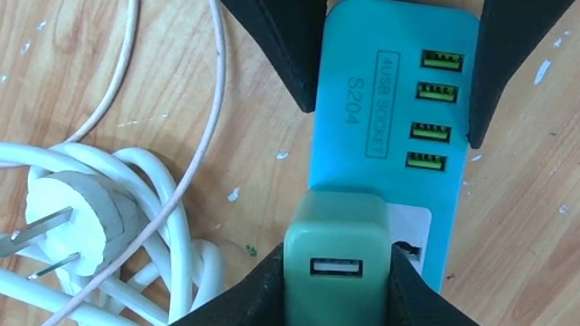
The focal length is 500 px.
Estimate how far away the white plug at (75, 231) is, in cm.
15.6
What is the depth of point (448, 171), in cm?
15.4
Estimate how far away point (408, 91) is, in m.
0.148
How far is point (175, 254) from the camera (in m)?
0.179
